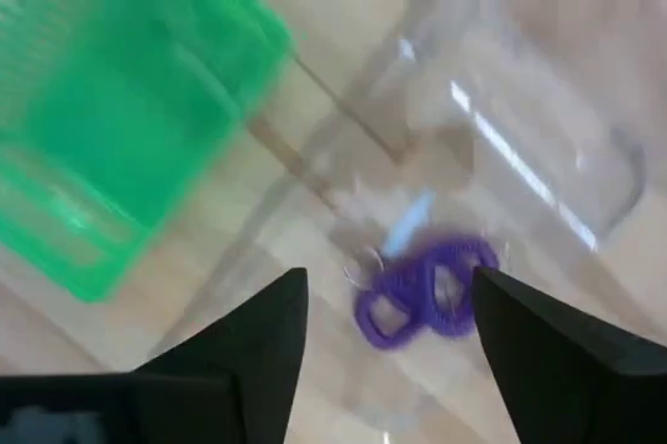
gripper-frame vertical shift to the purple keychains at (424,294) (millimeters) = down 67
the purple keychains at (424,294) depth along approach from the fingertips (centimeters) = 11
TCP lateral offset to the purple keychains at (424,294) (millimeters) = right 26
